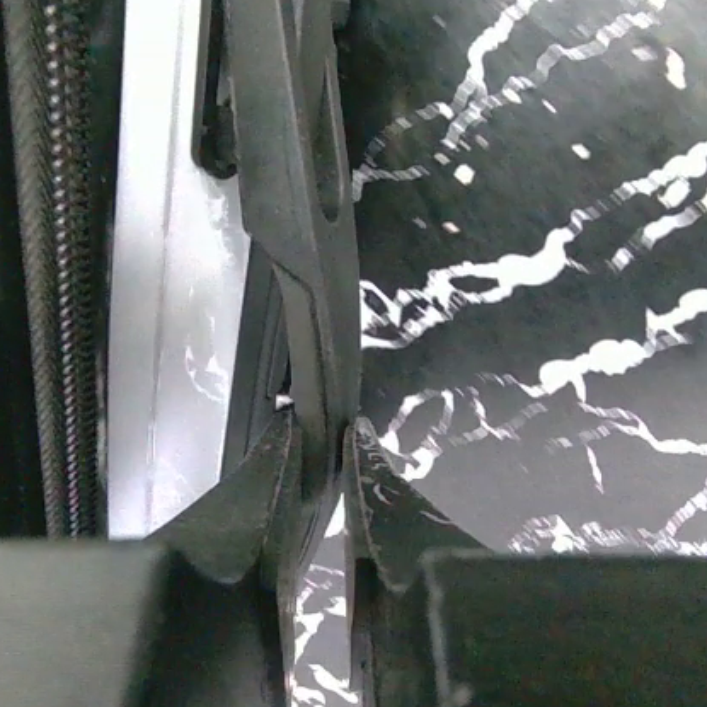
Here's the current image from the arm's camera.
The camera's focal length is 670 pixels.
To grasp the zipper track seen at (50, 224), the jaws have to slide left.
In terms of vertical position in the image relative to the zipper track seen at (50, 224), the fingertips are further down.
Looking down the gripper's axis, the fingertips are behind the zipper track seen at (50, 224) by 0.7 cm.
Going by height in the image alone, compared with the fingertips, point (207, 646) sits lower.
